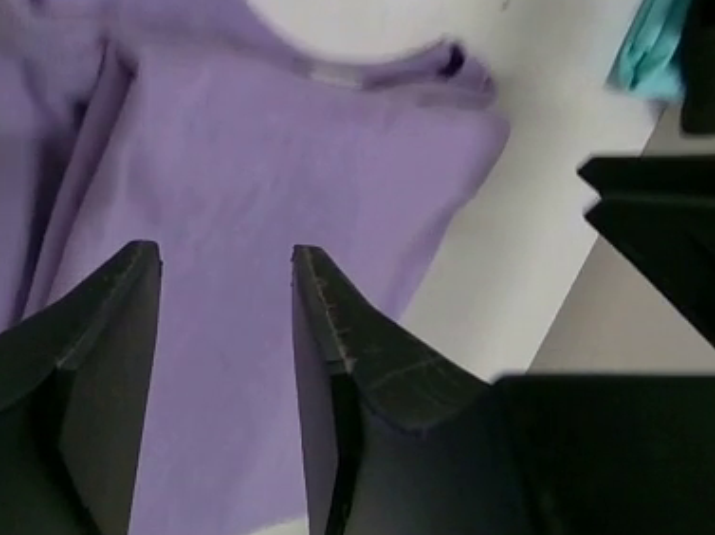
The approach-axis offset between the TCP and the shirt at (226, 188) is 7.6 cm.
